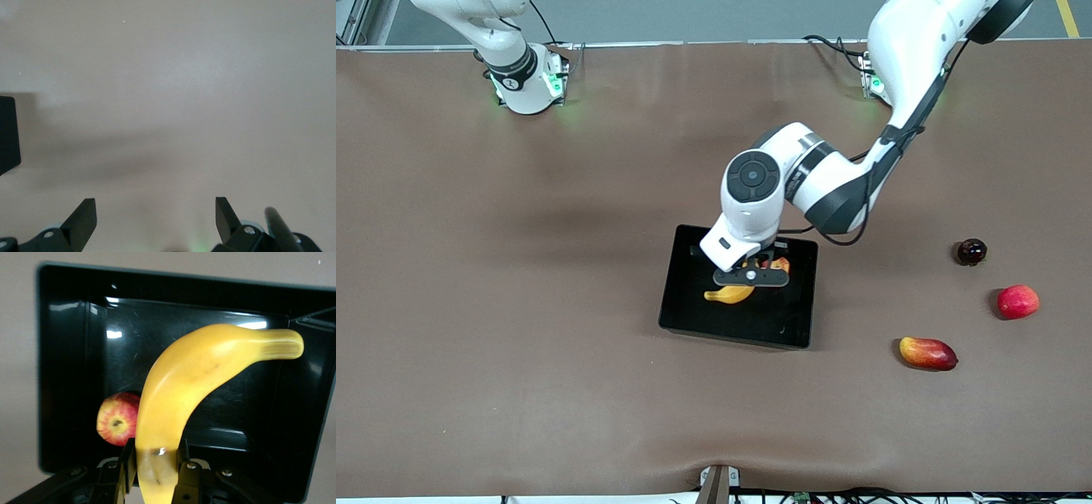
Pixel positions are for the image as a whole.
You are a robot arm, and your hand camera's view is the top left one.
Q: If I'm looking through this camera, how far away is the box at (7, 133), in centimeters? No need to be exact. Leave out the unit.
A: 60
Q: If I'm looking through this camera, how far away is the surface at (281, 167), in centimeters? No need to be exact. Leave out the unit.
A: 67
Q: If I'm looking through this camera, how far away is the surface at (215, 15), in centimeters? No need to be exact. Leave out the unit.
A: 61
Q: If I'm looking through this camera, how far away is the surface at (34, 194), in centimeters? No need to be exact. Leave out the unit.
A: 69
